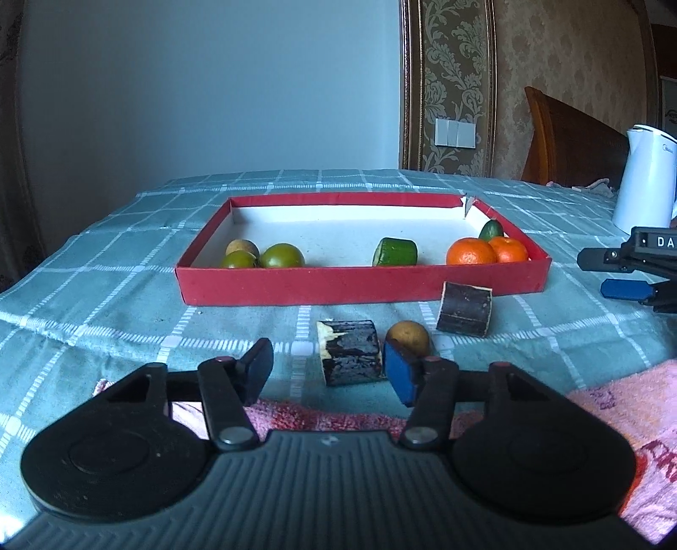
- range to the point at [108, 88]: 25.1 in
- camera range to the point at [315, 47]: 30.1 in
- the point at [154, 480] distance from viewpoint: 1.6 in
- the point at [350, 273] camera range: 8.6 in
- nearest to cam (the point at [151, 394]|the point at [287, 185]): the point at [151, 394]
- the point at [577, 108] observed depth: 43.0 in
